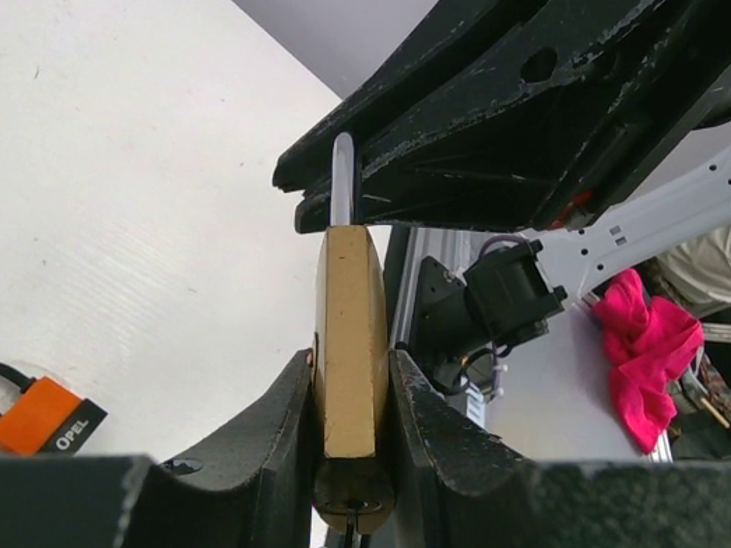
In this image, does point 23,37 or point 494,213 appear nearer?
point 494,213

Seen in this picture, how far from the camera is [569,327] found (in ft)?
2.756

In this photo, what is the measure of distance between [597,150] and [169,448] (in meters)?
0.306

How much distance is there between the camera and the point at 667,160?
76.3cm

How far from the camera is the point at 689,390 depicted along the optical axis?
7.829ft

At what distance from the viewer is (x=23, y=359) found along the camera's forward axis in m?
0.312

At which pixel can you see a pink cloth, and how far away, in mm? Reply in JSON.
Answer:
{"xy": [643, 354], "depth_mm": 851}

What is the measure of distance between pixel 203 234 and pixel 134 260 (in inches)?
2.67

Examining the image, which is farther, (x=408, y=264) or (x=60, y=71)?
(x=408, y=264)

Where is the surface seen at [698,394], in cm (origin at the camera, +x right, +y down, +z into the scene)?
(145.3, 52.9, 236.8)

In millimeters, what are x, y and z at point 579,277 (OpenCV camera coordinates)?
(183, 3, 471)

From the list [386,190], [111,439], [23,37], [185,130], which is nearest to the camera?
[386,190]

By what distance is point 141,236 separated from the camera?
16.02 inches

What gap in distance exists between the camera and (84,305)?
0.353 meters

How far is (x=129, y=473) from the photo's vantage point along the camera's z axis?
0.039 m

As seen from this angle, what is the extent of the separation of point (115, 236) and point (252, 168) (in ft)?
0.553

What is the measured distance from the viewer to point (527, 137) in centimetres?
17.1

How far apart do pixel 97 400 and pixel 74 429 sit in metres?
0.039
